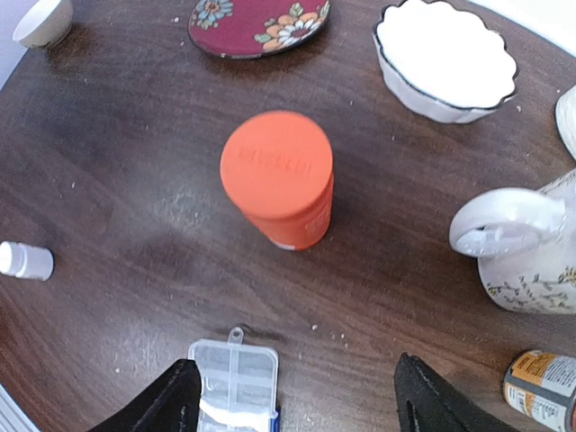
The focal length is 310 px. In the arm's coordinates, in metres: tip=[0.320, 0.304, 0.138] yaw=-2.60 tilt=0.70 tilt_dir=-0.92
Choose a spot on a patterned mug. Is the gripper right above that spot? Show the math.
Patterned mug: at (531, 242)
Going straight down, the gripper lands at: (314, 335)
Offset right in the image ≈ 0.130 m
Offset up in the image ≈ 0.047 m
Image right, in the arm's axes = (cos(yaw), sin(yaw)) = (cos(-2.60), sin(-2.60)) = (-0.857, -0.516)
Image up, in the arm's axes = (-sin(yaw), cos(yaw)) = (0.516, -0.857)
Move = offset right × image right + offset up × image up = 0.130 × (-0.857, -0.516) + 0.047 × (0.516, -0.857) = (-0.087, -0.107) m
Goal = tip + move = (0.320, 0.304) + (-0.087, -0.107) = (0.233, 0.197) m
Distance to move = √((-0.087)² + (-0.107)²) = 0.138 m
Lined up (within 0.02 m)? 0.138 ≥ 0.02, so no
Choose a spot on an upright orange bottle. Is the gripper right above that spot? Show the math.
Upright orange bottle: at (279, 175)
Going straight down, the gripper lands at: (314, 335)
Offset right in the image ≈ -0.008 m
Offset up in the image ≈ 0.080 m
Image right, in the arm's axes = (cos(yaw), sin(yaw)) = (cos(-2.60), sin(-2.60)) = (-0.857, -0.516)
Image up, in the arm's axes = (-sin(yaw), cos(yaw)) = (0.516, -0.857)
Move = offset right × image right + offset up × image up = -0.008 × (-0.857, -0.516) + 0.080 × (0.516, -0.857) = (0.048, -0.064) m
Goal = tip + move = (0.320, 0.304) + (0.048, -0.064) = (0.368, 0.240) m
Distance to move = √(0.048² + (-0.064)²) = 0.080 m
Lined up (within 0.02 m)? 0.080 ≥ 0.02, so no
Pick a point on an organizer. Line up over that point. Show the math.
Organizer: at (232, 373)
Going straight down, the gripper lands at: (314, 335)
Offset right in the image ≈ -0.062 m
Offset up in the image ≈ -0.030 m
Image right, in the arm's axes = (cos(yaw), sin(yaw)) = (cos(-2.60), sin(-2.60)) = (-0.857, -0.516)
Image up, in the arm's axes = (-sin(yaw), cos(yaw)) = (0.516, -0.857)
Move = offset right × image right + offset up × image up = -0.062 × (-0.857, -0.516) + (-0.030) × (0.516, -0.857) = (0.038, 0.058) m
Goal = tip + move = (0.320, 0.304) + (0.038, 0.058) = (0.358, 0.362) m
Distance to move = √(0.038² + 0.058²) = 0.069 m
Lined up before the move (within 0.02 m)? 0.069 ≥ 0.02, so no
